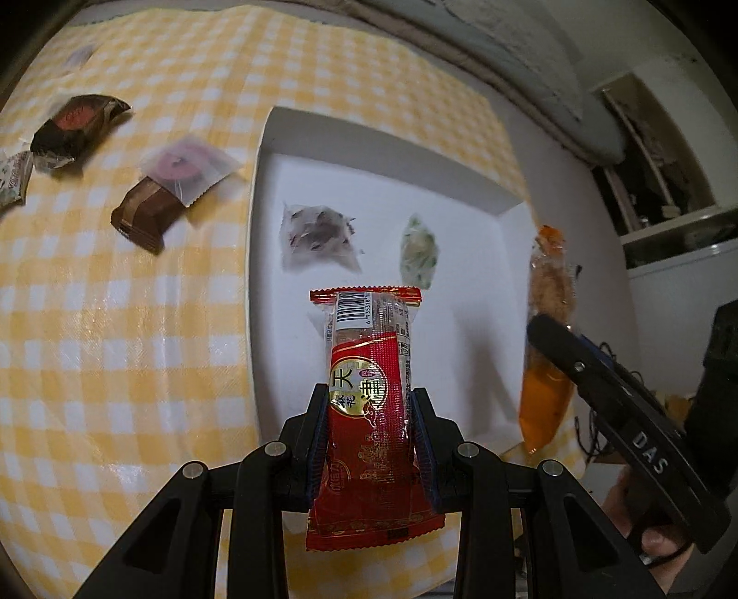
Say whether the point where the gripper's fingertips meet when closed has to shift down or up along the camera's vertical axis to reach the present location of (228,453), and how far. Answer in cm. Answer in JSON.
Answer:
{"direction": "down", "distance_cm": 4.2}

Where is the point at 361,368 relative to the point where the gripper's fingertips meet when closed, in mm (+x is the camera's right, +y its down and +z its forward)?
(-2, -15, -20)

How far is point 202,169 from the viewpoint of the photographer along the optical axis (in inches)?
6.11

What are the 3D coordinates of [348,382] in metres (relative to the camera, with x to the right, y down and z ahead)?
(-0.008, 0.025, 0.109)

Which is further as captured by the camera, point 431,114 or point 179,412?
point 431,114

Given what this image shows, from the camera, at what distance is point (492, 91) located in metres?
0.48

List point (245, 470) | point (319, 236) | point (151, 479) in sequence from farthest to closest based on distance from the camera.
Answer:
1. point (319, 236)
2. point (151, 479)
3. point (245, 470)

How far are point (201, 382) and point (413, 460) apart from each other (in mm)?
118

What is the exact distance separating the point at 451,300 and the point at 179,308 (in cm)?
21.1

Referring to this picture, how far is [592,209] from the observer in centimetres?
72.1

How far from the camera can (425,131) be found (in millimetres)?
279

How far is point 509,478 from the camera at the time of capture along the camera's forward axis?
0.07m

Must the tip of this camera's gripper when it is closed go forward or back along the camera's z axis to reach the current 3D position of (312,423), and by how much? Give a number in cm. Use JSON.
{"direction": "back", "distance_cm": 3.7}

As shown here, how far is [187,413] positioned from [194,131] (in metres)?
0.20

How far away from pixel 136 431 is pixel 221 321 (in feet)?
0.28

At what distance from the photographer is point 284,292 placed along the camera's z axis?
173 mm

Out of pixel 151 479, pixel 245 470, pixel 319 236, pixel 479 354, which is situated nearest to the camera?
pixel 245 470

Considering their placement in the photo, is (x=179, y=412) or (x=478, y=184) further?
(x=478, y=184)

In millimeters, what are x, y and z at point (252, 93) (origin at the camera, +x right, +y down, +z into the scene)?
(-101, -197, 179)

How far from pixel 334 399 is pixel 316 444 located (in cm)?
2.5

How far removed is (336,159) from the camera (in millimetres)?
208

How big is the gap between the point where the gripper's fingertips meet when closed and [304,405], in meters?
0.06

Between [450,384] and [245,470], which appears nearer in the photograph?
[245,470]

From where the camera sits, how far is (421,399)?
4.25 inches

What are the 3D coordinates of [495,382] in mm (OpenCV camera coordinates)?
(127, 64, 262)

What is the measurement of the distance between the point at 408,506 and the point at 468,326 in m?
0.19

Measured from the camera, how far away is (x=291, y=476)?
0.07 meters
